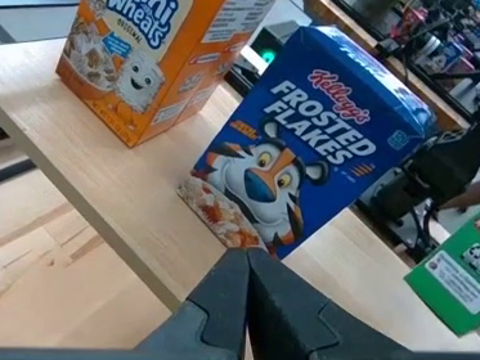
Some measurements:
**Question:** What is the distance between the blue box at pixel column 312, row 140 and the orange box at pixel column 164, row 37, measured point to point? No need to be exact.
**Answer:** roughly 0.09m

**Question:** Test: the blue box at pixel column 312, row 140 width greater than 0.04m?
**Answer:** yep

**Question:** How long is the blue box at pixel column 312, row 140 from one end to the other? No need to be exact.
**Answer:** roughly 0.13m

